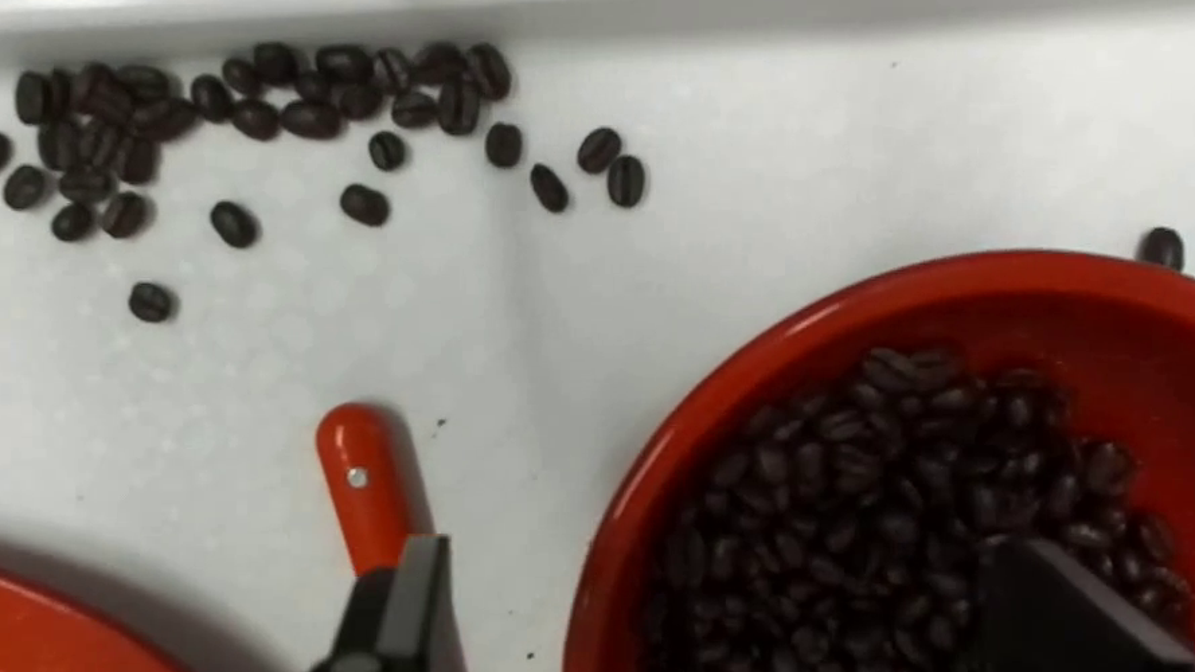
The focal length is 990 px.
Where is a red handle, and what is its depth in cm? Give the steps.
Pixel: (368, 503)
Opposite edges: (331, 495), (398, 478)
Apparent size = √((398 − 331)² + (495 − 478)²) = 69 px
Physical size ≈ 1.6 cm
Depth = focal length × physical size ÷ apparent size = 990 × 1.6 ÷ 69 = 23.0 cm
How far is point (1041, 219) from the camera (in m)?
0.22
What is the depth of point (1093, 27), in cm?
21.4
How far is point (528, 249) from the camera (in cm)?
22.8
